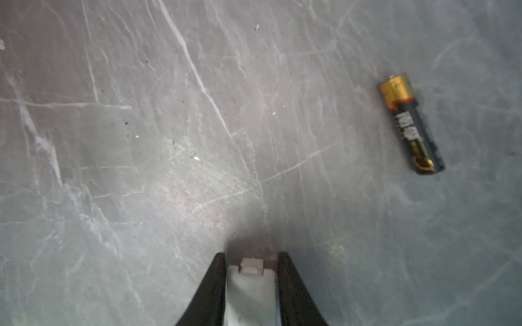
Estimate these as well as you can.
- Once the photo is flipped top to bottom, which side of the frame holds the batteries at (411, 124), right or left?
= right
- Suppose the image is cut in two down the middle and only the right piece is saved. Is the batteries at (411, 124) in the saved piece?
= yes
